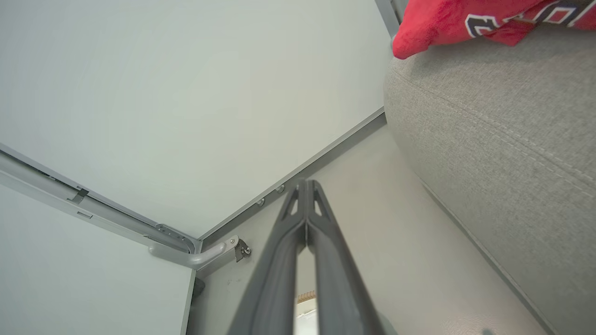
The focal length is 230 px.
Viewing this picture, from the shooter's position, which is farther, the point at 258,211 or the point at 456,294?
the point at 258,211

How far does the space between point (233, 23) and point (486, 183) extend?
545mm

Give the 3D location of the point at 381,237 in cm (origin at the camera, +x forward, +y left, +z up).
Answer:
(53.6, -19.7, -16.6)

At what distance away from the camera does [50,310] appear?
17.65 inches

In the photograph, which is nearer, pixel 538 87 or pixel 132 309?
pixel 538 87

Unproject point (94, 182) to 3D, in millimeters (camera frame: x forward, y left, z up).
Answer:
(673, 618, -44)

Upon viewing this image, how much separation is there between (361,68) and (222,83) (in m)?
0.37

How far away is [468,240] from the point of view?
42.7 cm

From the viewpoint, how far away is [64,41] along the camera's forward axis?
0.45 metres

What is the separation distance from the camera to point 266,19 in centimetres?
50.6

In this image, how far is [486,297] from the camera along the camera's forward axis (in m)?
0.36

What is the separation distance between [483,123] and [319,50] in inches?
17.88

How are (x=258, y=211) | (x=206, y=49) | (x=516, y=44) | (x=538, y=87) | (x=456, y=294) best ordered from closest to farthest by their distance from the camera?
(x=538, y=87), (x=516, y=44), (x=456, y=294), (x=206, y=49), (x=258, y=211)

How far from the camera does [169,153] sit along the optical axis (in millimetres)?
661

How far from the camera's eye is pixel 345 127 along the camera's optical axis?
0.71 m

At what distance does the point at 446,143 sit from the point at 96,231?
32.76 inches

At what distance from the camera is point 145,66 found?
20.23 inches

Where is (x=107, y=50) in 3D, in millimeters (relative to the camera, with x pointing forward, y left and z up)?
(477, 415, 257)

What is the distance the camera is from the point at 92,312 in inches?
19.99

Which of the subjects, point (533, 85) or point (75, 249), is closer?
point (533, 85)

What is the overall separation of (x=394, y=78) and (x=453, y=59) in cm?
9.8

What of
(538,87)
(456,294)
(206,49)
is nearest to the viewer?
(538,87)

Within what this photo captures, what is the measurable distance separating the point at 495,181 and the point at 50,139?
90.8 cm
